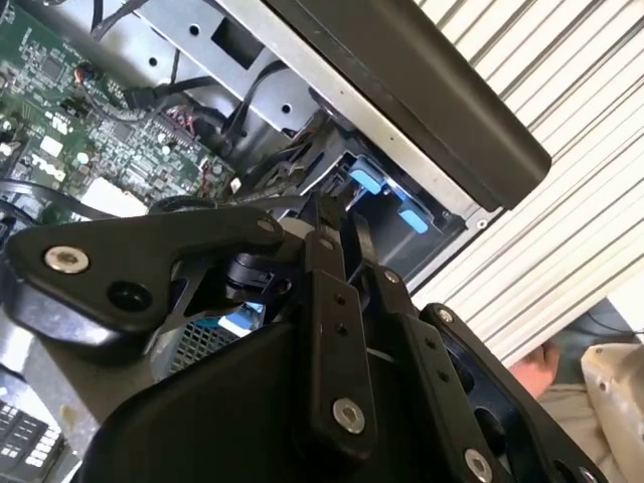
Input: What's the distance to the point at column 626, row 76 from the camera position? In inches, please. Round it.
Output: 13 in.
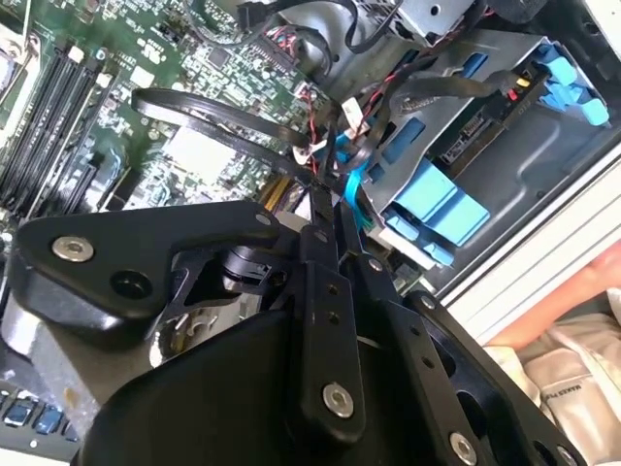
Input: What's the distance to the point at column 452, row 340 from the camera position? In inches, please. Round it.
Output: 4 in.
